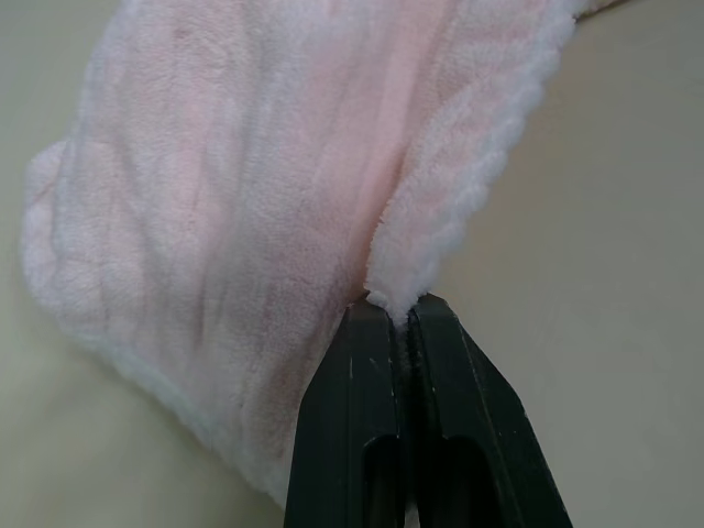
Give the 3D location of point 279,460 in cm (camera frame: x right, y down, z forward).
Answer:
(-1.5, 4.1, 9.1)

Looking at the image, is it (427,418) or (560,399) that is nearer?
(427,418)

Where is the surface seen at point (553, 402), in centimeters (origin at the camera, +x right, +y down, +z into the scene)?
(4.2, 2.9, 9.0)

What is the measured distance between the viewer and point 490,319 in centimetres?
9.3

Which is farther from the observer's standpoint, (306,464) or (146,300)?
(146,300)

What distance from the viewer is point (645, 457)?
0.083m

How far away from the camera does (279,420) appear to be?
9.3cm

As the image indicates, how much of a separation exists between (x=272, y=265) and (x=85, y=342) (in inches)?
2.59

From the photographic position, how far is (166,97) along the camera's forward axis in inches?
4.52

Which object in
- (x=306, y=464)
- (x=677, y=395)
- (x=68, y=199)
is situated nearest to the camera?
(x=306, y=464)

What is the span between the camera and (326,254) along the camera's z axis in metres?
0.092

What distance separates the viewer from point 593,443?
0.086m

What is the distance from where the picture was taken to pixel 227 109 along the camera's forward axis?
0.361 ft

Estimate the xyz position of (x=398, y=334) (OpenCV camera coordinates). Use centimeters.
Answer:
(0.8, 1.3, 7.8)

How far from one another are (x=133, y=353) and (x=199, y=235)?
3.6cm

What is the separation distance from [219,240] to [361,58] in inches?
2.13

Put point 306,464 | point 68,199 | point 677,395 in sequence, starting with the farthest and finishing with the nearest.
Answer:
point 68,199 > point 677,395 > point 306,464

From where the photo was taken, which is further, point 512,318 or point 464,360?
point 512,318

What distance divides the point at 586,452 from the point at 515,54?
8.5 centimetres

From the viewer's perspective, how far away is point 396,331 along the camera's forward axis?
0.079 metres

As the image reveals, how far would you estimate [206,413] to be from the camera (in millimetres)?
102

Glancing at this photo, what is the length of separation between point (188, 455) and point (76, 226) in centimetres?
7.2

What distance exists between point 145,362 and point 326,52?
0.089m
